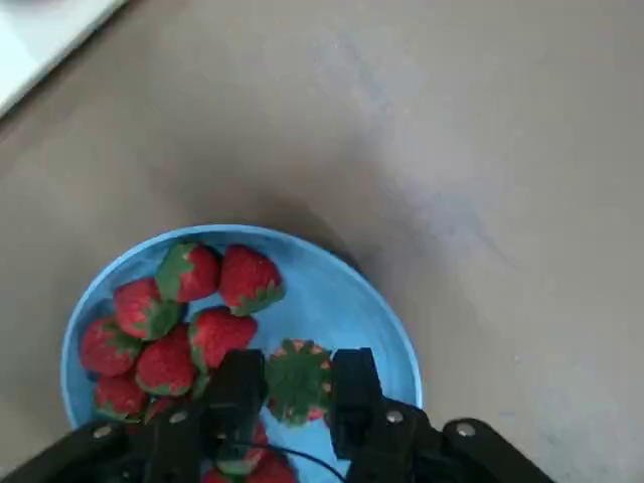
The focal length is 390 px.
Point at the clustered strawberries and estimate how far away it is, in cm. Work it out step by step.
Pixel: (166, 363)
Opposite edges: (158, 340), (170, 395)
Size in the image = sqrt((170 - 158)**2 + (395 - 340)**2) = 56 px
Physical size ~ 3.0 cm
Depth = focal length * physical size / size in the image = 390 * 3.0 / 56 = 20.9 cm
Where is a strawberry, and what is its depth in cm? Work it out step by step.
Pixel: (299, 377)
Opposite edges: (297, 340), (297, 425)
Size in the image = 425 - 340 = 85 px
Physical size ~ 3.0 cm
Depth = focal length * physical size / size in the image = 390 * 3.0 / 85 = 13.8 cm
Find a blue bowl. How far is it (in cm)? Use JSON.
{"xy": [400, 341], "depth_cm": 19.8}
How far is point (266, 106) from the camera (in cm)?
19.7
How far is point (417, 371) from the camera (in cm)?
19.7
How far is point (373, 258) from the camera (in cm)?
21.3
